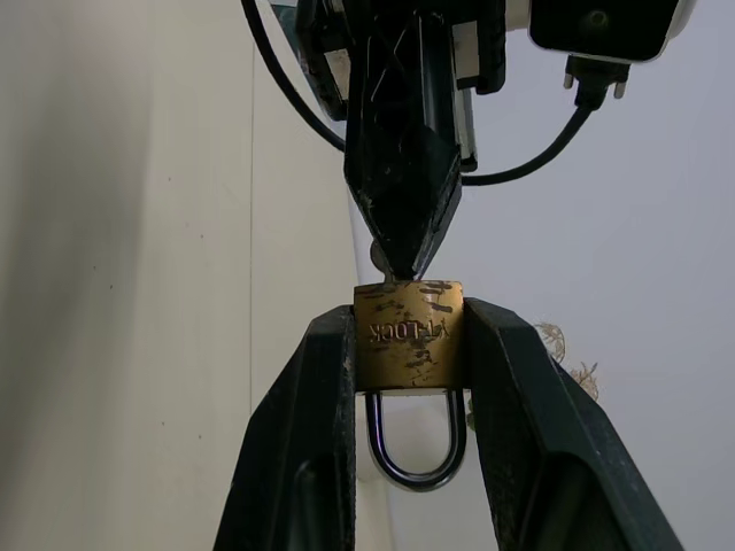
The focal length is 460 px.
Q1. By what amount is the point at x=223, y=385 deeper than the point at x=110, y=502?
A1. 9.7 cm

Q2. What depth would a depth sensor at the camera report for the point at x=362, y=127?
A2. 11.0 cm

Q3. please estimate depth for the point at x=507, y=351
A3. 7.3 cm

Q4. The point at x=122, y=466 — depth?
A4. 20.1 cm

Q5. how about the point at x=66, y=234, is it farther than 10 cm from the camera
A5. yep

Q6. Quick one: depth of the point at x=411, y=293?
A6. 9.5 cm

Q7. Measure how far the point at x=411, y=293 and the point at x=223, y=385 are from each other.
A7. 22.5 cm

